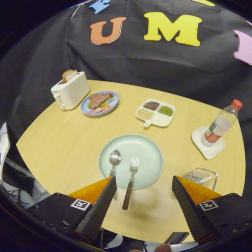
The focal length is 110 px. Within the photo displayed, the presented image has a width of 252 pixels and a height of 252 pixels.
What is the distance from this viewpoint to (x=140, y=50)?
561 millimetres

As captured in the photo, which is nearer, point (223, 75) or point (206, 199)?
point (206, 199)

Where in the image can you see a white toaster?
(71, 90)

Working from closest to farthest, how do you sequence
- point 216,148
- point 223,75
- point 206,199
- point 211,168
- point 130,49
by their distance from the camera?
1. point 206,199
2. point 211,168
3. point 216,148
4. point 223,75
5. point 130,49

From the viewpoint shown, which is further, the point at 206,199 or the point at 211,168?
the point at 211,168

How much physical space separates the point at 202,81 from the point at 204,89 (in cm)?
6.3

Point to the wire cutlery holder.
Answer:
[201,176]

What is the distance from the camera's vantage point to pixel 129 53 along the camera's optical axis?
2.000 ft

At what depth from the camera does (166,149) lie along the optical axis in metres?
0.358

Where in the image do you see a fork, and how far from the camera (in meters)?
[130, 179], 0.287 meters

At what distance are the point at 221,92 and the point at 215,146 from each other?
46.4cm

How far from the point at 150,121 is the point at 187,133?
158 millimetres

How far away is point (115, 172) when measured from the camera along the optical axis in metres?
0.318

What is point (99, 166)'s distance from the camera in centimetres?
30.9

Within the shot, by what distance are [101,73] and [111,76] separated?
0.339 ft

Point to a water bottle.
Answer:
(222, 123)

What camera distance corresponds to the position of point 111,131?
0.438 metres

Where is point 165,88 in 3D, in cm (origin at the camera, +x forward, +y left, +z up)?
(69.3, -25.7, 29.4)

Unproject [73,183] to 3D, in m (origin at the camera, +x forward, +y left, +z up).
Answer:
(0.297, 0.188, -0.209)

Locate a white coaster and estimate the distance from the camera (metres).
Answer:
(208, 144), 0.327 metres

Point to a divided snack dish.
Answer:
(155,112)

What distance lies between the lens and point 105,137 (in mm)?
421

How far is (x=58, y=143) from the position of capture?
1.370 ft
